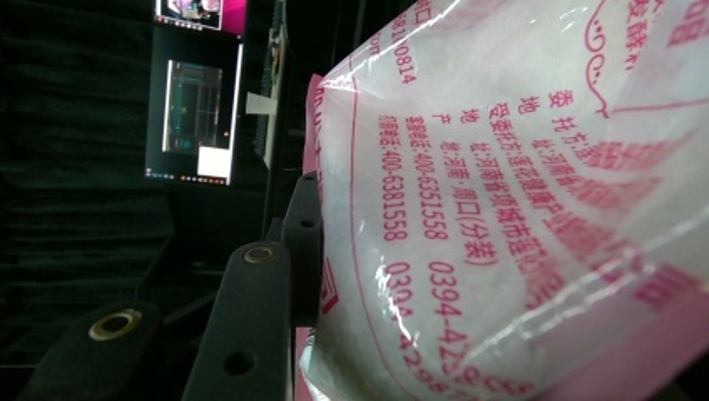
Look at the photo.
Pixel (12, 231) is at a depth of 183 centimeters.
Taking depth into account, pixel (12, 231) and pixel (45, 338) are 60 centimeters apart.
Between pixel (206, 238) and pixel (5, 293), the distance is 105 centimeters.
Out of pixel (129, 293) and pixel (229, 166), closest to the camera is pixel (229, 166).
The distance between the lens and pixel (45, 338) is 195 centimeters.
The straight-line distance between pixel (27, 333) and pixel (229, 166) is 146 centimeters.
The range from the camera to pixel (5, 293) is 187 centimeters.
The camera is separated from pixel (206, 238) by 195 centimeters.
